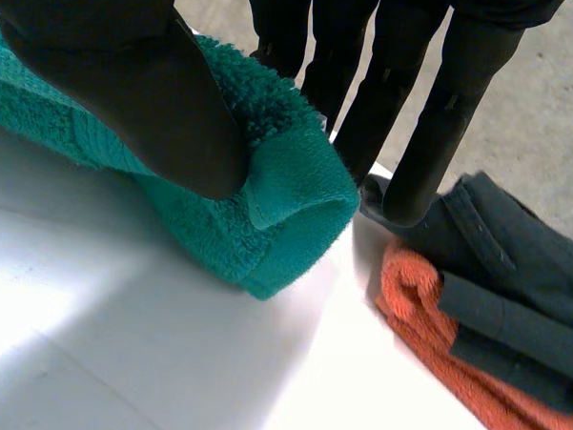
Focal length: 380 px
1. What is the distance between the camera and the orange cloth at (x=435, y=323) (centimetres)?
around 23.3 centimetres
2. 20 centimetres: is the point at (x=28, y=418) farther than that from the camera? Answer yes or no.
no
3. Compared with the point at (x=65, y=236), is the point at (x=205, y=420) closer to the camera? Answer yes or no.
yes
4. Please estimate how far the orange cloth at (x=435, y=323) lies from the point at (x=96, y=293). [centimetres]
around 19.2 centimetres
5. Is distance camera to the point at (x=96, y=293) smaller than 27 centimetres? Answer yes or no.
yes
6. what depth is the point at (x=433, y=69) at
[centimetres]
around 54.6 centimetres
